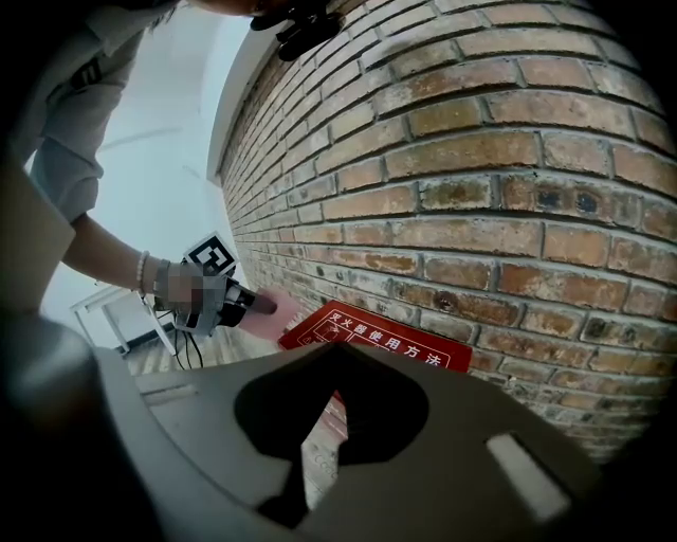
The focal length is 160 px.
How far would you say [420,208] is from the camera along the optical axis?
23.6 centimetres

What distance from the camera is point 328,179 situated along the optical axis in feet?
1.156

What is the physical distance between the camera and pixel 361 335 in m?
0.314

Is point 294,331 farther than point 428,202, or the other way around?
point 294,331

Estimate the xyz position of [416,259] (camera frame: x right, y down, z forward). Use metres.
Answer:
(0.141, -0.013, 0.272)

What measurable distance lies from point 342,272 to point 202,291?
0.319 meters

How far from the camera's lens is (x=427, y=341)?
0.257m

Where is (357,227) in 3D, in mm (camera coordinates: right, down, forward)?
(41, -87, 343)

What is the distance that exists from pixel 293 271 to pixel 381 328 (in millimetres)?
449

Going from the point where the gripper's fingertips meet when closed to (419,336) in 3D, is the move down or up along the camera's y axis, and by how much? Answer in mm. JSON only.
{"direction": "down", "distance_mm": 80}

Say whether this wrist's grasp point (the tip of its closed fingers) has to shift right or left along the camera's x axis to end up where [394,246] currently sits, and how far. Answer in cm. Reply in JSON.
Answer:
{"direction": "right", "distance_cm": 11.4}

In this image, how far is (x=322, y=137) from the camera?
31.8cm

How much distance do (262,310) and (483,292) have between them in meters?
0.390

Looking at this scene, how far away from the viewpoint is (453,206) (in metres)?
0.199

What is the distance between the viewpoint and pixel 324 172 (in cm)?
35.3

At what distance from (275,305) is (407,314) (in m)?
0.282

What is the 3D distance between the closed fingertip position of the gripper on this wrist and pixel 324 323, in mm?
278

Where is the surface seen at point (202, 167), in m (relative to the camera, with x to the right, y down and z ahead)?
(-1.395, -1.020, 1.184)

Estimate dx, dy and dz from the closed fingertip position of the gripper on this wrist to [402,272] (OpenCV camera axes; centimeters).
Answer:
(13.3, -4.2, 19.4)

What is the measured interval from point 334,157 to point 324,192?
88mm

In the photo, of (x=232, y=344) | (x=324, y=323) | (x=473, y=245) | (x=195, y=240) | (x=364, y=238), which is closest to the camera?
(x=473, y=245)

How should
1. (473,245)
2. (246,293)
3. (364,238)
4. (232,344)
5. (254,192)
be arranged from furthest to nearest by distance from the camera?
1. (232,344)
2. (254,192)
3. (364,238)
4. (246,293)
5. (473,245)

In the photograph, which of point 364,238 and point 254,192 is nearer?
point 364,238

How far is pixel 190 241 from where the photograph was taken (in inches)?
50.97

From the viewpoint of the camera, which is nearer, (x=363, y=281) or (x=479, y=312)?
(x=479, y=312)

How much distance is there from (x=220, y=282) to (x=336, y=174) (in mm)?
316

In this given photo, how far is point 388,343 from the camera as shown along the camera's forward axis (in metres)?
0.277
